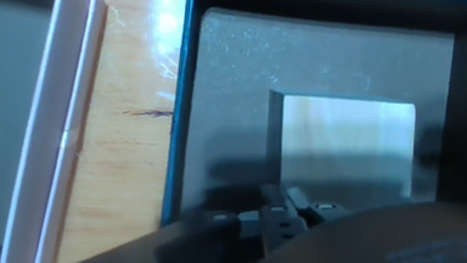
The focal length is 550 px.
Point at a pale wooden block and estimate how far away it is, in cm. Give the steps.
Position in the image: (348, 134)
Opposite edges: (281, 139), (413, 150)
Size in the image = sqrt((413 - 281)**2 + (150 - 139)**2) = 132 px
Physical size ~ 5.8 cm
Depth = focal length * physical size / size in the image = 550 * 5.8 / 132 = 24.2 cm
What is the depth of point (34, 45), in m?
0.32
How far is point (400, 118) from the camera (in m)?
0.24
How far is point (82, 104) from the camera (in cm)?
30.7
